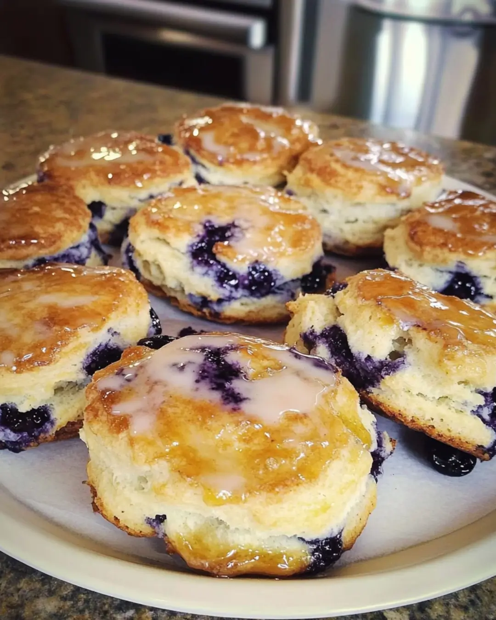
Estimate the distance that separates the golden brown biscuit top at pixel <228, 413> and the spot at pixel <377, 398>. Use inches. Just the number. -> 2.0
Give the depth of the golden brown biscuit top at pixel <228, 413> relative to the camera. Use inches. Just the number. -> 8.6
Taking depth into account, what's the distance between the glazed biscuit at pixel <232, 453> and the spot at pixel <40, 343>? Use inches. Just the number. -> 2.6
